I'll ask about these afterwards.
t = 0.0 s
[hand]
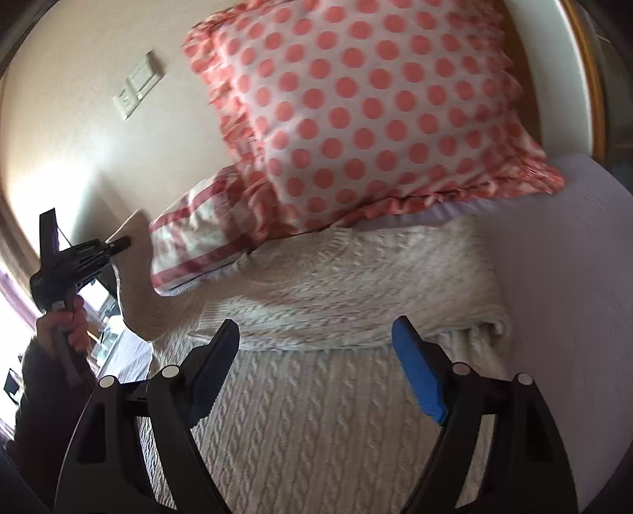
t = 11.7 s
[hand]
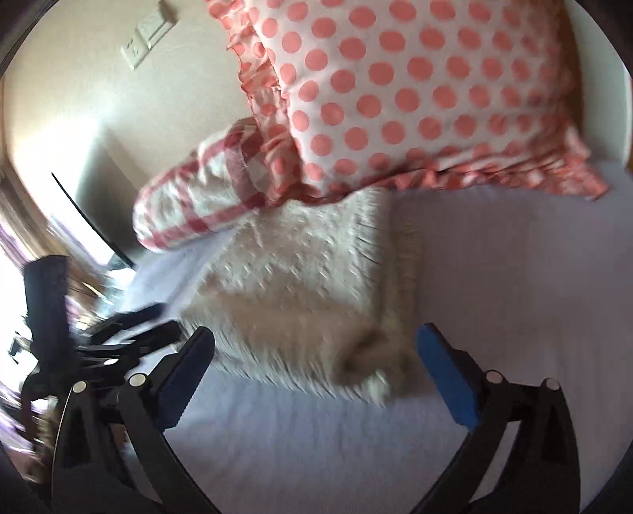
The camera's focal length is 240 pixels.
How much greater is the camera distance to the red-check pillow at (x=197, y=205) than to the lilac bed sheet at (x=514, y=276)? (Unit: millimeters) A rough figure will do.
Roughly 214 millimeters.
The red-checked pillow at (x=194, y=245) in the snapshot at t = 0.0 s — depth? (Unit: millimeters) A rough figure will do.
Somewhere near 414 millimeters.
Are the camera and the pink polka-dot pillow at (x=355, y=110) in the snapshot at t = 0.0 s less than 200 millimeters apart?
no
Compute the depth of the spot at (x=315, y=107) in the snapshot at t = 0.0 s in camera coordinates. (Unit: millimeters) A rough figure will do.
Estimated at 269 millimeters.
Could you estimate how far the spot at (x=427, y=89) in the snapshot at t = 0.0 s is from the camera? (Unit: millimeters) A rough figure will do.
Somewhere near 226 millimeters.
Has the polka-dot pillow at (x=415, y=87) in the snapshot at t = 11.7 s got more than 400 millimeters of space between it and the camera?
no
